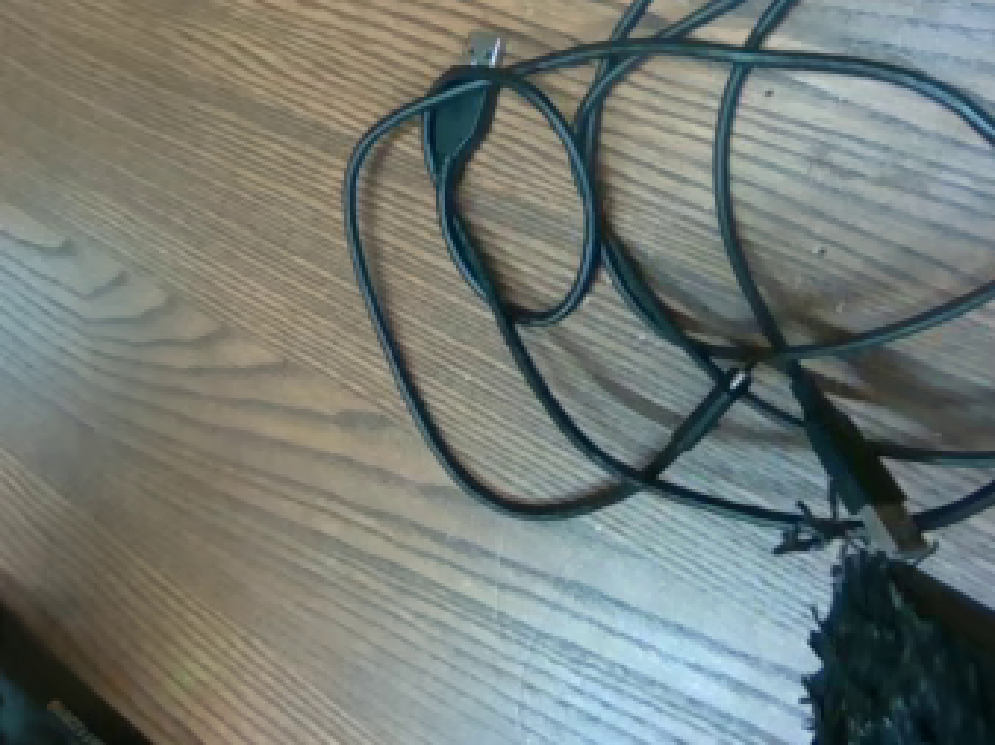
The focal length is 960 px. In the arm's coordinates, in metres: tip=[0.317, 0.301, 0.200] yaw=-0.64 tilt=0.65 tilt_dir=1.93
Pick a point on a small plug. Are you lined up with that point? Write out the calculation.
Small plug: at (864, 484)
Going straight down, the gripper lands at: (766, 314)
Error right in the picture ≈ 0.028 m
Error up in the picture ≈ -0.035 m
Picture right, in the arm's axes = (cos(yaw), sin(yaw)) = (cos(-0.64), sin(-0.64)) = (0.802, -0.597)
Picture up, in the arm's axes = (-sin(yaw), cos(yaw)) = (0.597, 0.802)
Move = error right · picture right + error up · picture up = 0.028 · (0.802, -0.597) + (-0.035) · (0.597, 0.802) = (0.002, -0.045) m
Target = tip + move = (0.317, 0.301) + (0.002, -0.045) = (0.319, 0.256) m
Distance to move = √(0.002² + (-0.045)²) = 0.045 m
Lined up (within 0.02 m)? 0.045 ≥ 0.02, so no
